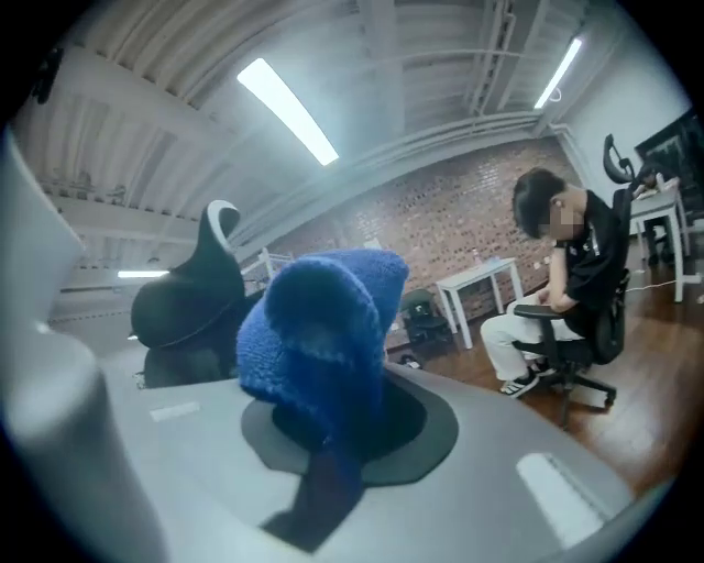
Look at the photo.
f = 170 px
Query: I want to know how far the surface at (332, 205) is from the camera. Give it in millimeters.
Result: 2325
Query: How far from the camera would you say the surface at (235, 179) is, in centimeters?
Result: 174.3
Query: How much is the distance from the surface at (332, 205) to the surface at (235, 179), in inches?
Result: 55.2
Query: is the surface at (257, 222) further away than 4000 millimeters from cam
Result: no
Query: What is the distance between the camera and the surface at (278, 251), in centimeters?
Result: 265.8
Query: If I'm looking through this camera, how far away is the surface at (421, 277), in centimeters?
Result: 207.2
